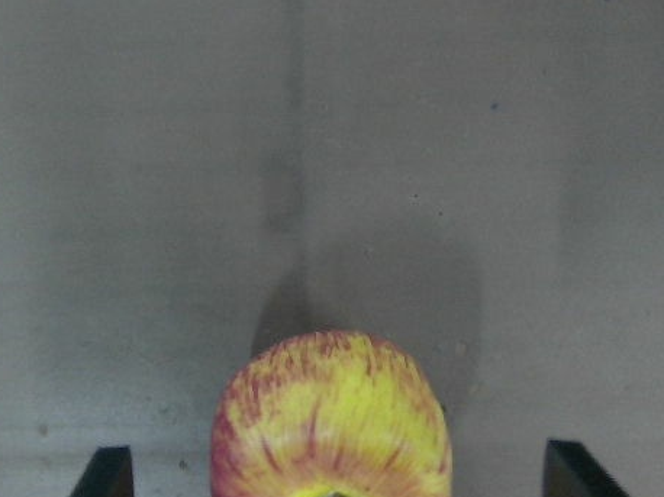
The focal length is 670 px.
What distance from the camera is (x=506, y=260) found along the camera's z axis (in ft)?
0.711

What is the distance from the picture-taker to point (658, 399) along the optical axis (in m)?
0.226

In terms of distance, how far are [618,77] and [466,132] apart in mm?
50

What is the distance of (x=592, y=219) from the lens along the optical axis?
0.217m

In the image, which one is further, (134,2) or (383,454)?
(134,2)

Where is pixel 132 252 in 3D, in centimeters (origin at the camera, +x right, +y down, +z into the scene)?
(-6.3, 0.1, 20.8)

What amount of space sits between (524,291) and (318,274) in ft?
0.216

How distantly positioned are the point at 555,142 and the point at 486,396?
8.4cm

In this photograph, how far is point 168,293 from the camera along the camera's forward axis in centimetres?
21.1

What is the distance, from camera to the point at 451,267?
8.50 inches

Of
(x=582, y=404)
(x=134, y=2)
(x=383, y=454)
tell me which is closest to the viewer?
(x=383, y=454)

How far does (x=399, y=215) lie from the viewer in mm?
212

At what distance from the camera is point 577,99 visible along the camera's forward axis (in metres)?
0.211

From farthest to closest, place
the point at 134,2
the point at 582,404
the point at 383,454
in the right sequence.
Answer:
the point at 582,404 → the point at 134,2 → the point at 383,454

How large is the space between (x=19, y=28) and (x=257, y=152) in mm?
82

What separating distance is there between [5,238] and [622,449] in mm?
210

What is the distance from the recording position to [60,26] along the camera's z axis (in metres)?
0.198

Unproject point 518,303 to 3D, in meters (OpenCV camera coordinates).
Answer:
(0.059, 0.017, 0.219)

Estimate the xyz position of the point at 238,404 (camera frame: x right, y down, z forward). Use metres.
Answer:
(-0.023, 0.038, 0.165)

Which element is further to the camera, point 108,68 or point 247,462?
point 108,68

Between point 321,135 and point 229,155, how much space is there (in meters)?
0.029

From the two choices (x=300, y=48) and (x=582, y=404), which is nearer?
(x=300, y=48)

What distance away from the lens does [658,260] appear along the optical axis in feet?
0.722
